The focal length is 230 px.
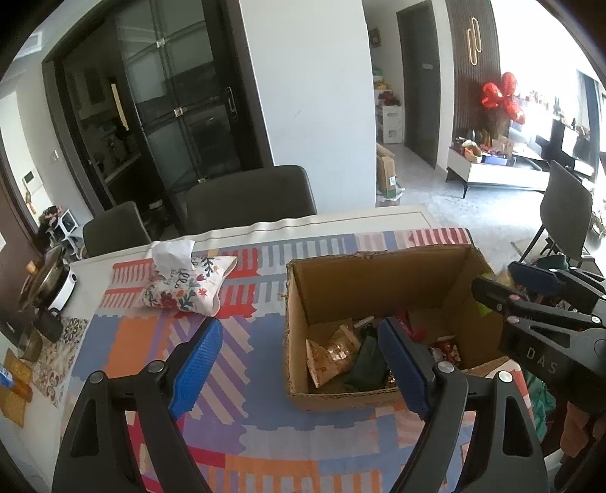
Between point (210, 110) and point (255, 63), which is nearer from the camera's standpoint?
point (255, 63)

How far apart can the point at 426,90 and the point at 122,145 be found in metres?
3.76

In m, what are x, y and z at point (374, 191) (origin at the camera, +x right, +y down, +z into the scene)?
(0.466, -0.417, 1.371)

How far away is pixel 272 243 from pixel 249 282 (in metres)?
0.10

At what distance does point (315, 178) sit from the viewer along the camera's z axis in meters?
1.30

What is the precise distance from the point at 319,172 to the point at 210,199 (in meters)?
0.82

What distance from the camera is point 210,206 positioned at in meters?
0.61

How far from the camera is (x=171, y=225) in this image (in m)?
2.01

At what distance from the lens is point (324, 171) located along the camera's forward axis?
127.1cm

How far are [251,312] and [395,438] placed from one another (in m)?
0.31

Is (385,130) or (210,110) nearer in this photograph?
(210,110)

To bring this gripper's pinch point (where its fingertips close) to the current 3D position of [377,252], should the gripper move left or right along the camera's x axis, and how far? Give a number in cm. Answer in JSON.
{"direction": "right", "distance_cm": 8.4}

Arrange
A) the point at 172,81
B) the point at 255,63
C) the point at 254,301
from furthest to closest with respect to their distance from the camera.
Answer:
1. the point at 172,81
2. the point at 255,63
3. the point at 254,301

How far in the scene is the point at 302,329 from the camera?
280mm

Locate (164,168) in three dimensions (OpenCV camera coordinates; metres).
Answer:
(-0.902, -0.593, 1.286)

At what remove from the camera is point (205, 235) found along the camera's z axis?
591 mm

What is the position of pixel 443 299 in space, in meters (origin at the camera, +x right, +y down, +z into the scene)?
(0.221, 0.064, 0.307)

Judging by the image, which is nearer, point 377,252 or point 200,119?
point 377,252

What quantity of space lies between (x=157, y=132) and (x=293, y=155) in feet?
2.91

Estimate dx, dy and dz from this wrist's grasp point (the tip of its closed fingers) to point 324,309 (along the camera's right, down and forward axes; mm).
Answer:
(34, 37, 188)

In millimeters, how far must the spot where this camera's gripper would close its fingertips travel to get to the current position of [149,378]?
87

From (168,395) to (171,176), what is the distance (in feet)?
5.35

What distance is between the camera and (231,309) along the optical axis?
406mm

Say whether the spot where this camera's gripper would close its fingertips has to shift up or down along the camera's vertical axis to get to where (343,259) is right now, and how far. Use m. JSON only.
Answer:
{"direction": "up", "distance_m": 0.033}

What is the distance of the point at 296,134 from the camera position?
1.11 metres

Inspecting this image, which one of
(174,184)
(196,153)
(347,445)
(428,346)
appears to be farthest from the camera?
(174,184)

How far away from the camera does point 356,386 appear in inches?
10.23
